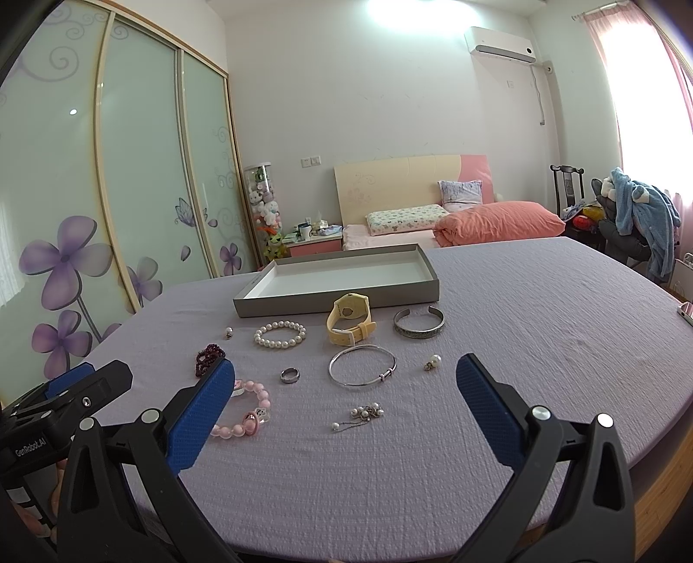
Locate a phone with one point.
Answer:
(687,311)

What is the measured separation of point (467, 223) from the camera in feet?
4.03

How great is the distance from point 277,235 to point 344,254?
187.8cm

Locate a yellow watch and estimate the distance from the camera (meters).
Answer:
[349,318], 0.374 meters

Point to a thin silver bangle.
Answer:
(362, 366)

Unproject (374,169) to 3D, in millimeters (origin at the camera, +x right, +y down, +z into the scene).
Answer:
(256, -988, 2215)

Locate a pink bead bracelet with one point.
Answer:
(256, 412)

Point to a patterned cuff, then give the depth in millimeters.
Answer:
[418,323], 336 millimeters

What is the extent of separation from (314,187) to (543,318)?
91.09 inches

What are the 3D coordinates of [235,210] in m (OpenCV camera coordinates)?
(-0.966, -0.616, 2.140)

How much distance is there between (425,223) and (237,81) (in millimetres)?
2273

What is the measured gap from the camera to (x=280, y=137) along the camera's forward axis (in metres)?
2.17

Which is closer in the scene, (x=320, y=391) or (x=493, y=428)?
(x=493, y=428)

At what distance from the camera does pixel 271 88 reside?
6.493 feet

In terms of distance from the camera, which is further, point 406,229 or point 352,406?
point 406,229

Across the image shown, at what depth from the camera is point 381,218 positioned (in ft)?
6.81

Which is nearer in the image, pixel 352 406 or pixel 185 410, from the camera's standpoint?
pixel 185 410

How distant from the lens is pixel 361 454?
0.576ft

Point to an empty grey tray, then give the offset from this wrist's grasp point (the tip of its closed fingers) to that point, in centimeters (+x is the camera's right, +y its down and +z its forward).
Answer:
(303, 303), offset (-6.4, -0.3, 26.8)

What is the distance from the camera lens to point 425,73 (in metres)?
1.90

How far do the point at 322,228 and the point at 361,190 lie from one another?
484 millimetres

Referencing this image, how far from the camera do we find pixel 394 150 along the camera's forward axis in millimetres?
2206

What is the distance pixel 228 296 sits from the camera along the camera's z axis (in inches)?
20.68
